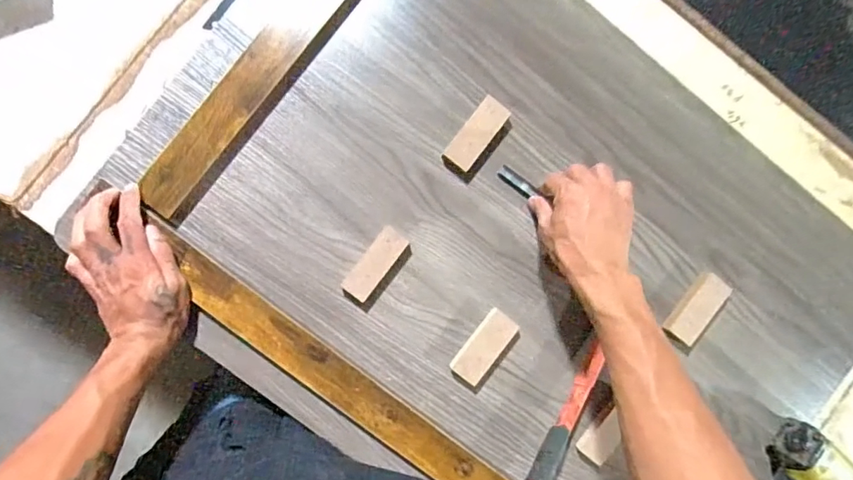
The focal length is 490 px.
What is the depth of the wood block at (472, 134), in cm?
51.4
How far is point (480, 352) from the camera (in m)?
0.52
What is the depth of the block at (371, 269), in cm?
50.8
